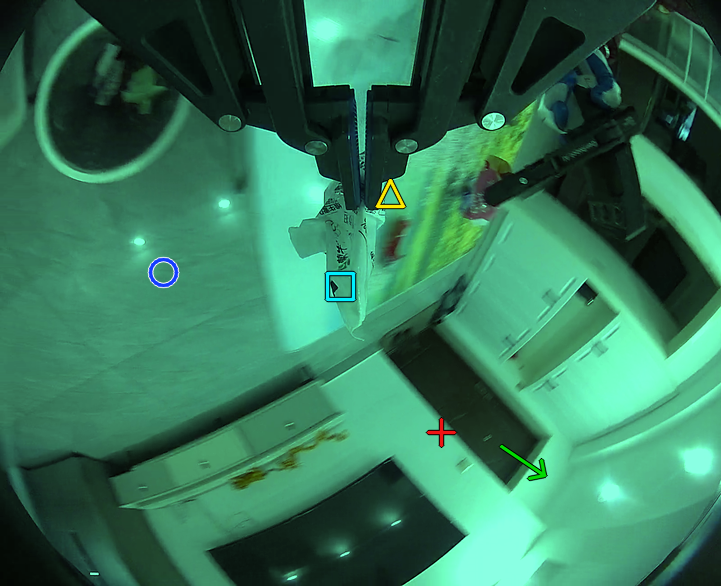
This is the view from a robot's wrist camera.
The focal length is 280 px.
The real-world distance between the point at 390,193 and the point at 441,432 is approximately 2.0 m.
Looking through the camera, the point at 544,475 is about 1.8 m away.
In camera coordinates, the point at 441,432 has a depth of 1.8 m.
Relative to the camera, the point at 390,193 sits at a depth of 0.4 m.
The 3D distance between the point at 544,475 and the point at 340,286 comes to 3.2 m.
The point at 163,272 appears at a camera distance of 0.7 m.
